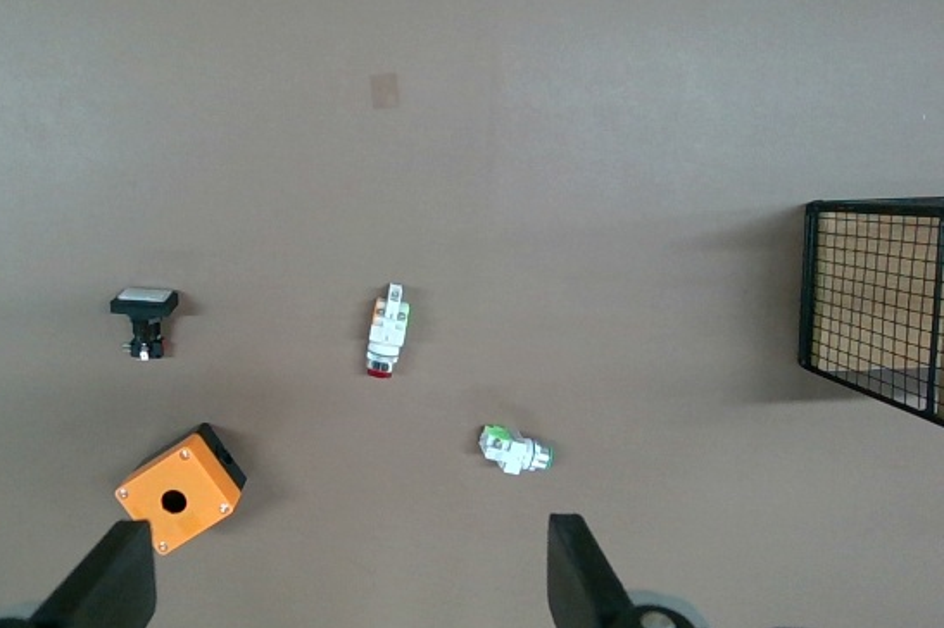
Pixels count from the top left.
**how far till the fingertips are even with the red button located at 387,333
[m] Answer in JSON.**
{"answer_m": 0.42}

